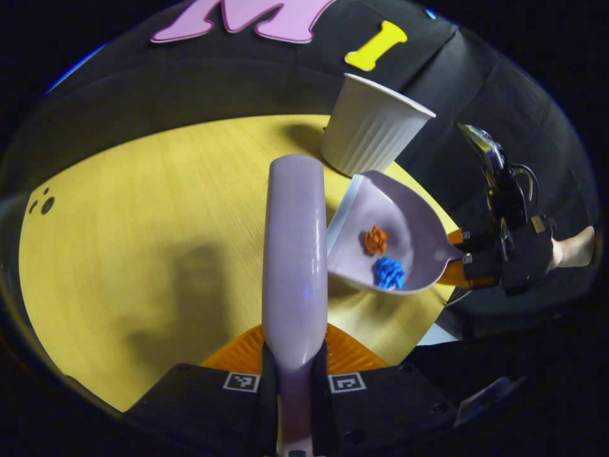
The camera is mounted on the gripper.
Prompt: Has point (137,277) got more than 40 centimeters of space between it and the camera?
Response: no

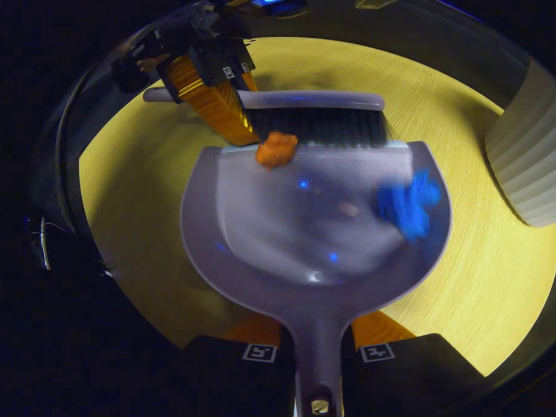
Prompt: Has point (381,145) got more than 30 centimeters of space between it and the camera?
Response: no

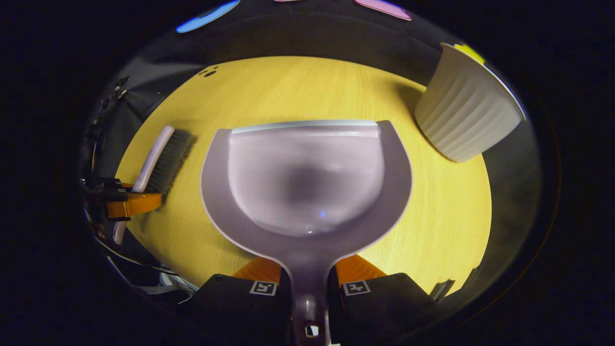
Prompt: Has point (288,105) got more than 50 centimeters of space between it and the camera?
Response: no

